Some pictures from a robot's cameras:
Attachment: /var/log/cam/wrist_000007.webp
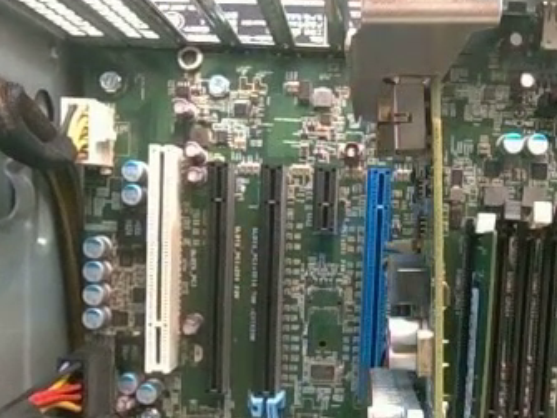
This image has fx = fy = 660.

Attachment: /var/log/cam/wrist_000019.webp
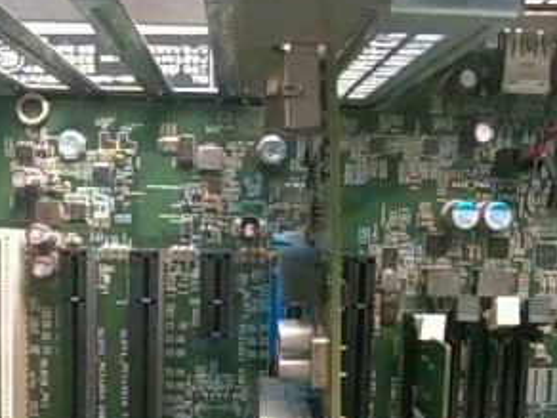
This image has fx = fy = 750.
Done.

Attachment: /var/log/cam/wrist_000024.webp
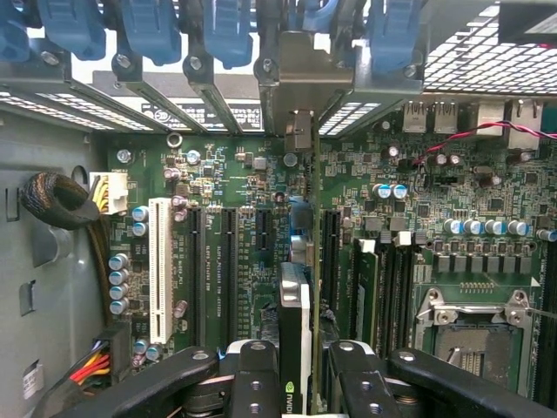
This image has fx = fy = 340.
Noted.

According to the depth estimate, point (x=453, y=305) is 22 centimetres from the camera.
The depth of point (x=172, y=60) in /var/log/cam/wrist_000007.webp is 27 centimetres.
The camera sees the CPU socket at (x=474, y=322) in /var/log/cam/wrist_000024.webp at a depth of 22 centimetres.
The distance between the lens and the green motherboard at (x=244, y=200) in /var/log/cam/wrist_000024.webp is 21 centimetres.
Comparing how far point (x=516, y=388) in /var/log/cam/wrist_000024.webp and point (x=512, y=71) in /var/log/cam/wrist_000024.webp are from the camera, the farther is point (x=516, y=388) in /var/log/cam/wrist_000024.webp.
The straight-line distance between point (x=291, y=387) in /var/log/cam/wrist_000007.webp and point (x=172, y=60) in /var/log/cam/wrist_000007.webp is 14 centimetres.
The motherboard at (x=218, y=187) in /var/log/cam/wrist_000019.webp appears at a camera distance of 22 centimetres.
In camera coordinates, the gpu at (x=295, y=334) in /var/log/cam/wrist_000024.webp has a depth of 12 centimetres.
